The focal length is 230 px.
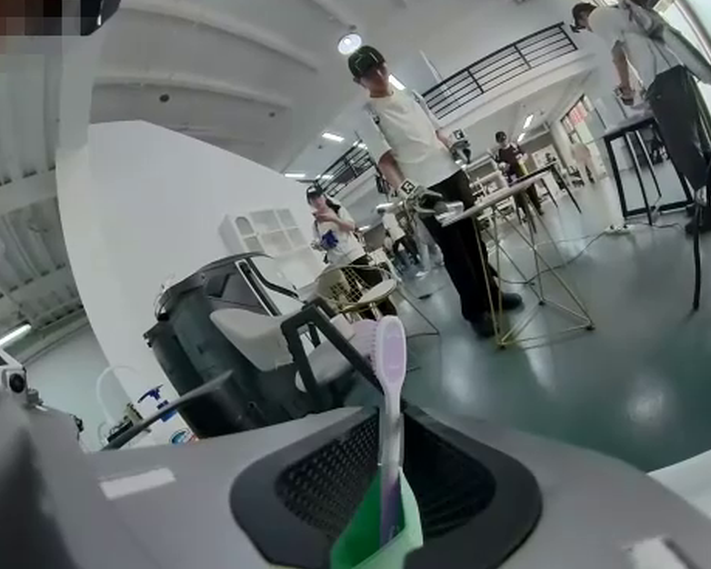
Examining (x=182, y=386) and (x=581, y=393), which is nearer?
(x=581, y=393)

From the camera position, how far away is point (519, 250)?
6.892 ft

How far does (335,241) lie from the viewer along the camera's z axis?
2.12m

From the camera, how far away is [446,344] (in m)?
1.31

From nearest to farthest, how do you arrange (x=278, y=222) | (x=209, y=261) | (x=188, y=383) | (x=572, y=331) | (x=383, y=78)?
(x=572, y=331) < (x=383, y=78) < (x=188, y=383) < (x=209, y=261) < (x=278, y=222)

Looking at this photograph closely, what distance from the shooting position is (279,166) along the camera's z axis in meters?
7.54

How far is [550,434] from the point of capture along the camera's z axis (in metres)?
0.46

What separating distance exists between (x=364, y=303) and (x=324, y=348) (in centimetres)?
45.9

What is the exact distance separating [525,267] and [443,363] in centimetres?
119.6

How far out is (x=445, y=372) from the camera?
1.08 metres

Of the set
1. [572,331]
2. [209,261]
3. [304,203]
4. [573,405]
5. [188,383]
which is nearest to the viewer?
[573,405]

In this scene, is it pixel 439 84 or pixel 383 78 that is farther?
pixel 439 84

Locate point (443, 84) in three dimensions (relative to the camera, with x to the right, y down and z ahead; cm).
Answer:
(190.4, -477.2, 436.3)

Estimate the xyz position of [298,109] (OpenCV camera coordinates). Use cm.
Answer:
(-173.5, -492.1, 583.6)

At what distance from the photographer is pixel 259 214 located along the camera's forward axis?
2906 mm

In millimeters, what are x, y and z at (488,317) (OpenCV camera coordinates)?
(829, 200, 1309)

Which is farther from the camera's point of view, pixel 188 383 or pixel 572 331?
pixel 188 383

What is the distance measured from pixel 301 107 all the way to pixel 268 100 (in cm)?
95.7

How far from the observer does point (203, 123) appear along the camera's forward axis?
15.928 ft

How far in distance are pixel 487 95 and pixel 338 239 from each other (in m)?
4.90

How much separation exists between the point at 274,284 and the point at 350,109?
6887mm

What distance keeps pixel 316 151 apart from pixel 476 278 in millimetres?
7791

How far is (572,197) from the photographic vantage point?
2.05 m
